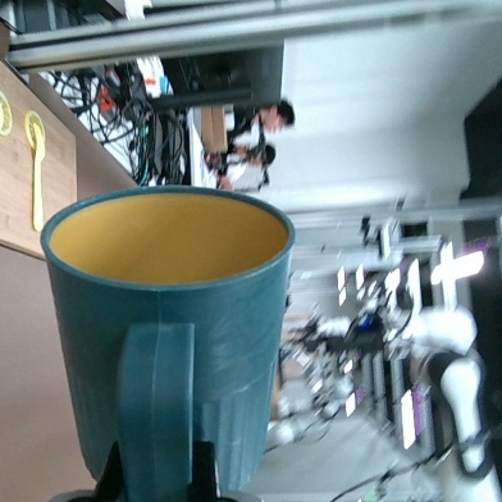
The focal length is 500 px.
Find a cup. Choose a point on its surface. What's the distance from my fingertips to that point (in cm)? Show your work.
Where the fingertips would meet: pixel (162, 469), depth ~ 16.4 cm
Cup: pixel (136, 352), depth ~ 11.8 cm
Forward = object depth - fingertip depth = 11.8 - 16.4 = -4.6 cm
Right of the fingertips ~ -0.3 cm
Down from the fingertips ~ -4.5 cm
Straight-line distance = sqrt(forward**2 + right**2 + down**2) = sqrt((-4.6)**2 + (-0.3)**2 + (-4.5)**2) = 6.4 cm
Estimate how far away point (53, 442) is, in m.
0.761
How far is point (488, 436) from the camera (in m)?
0.953
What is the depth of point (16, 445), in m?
0.654
